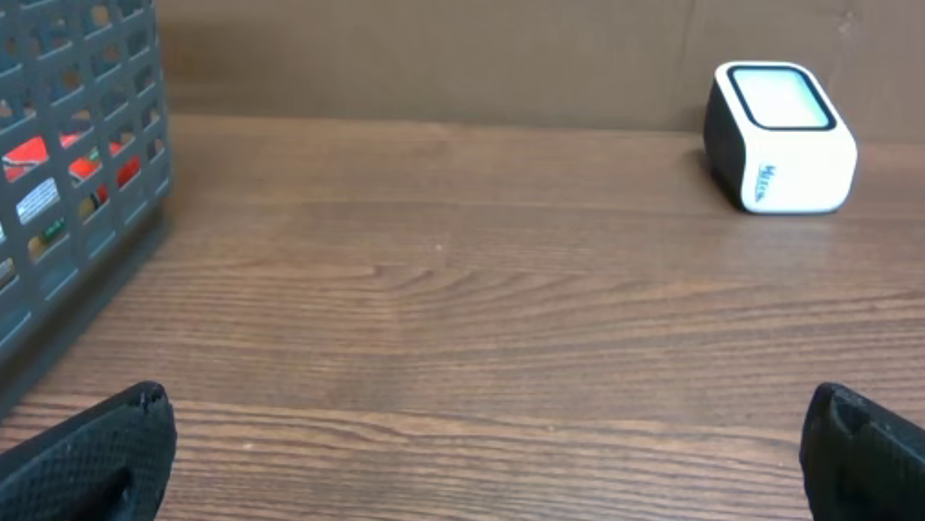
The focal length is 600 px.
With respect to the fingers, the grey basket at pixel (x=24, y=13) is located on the left.
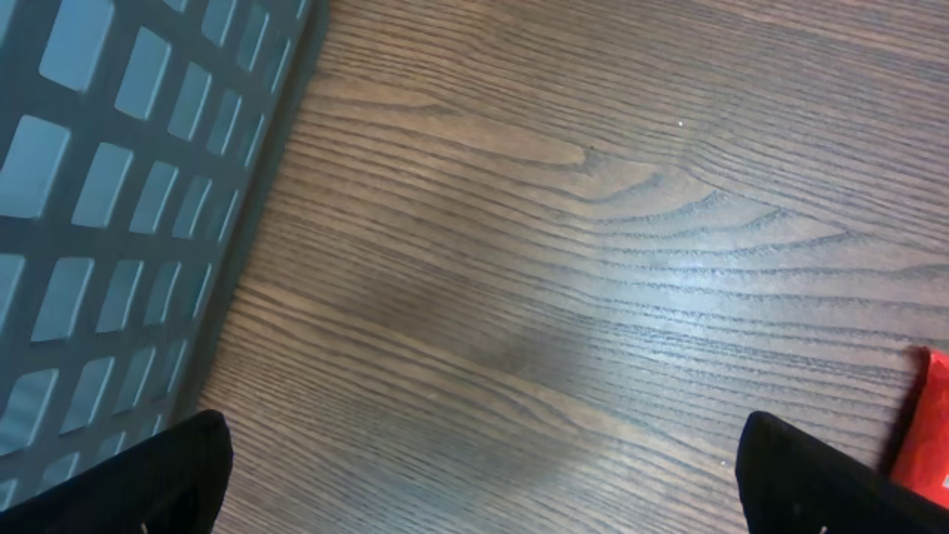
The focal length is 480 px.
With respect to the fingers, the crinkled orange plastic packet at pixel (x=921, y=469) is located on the right.
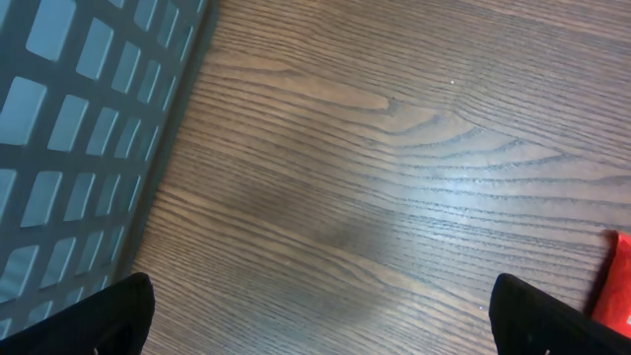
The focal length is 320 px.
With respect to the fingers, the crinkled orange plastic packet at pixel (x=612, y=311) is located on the right.
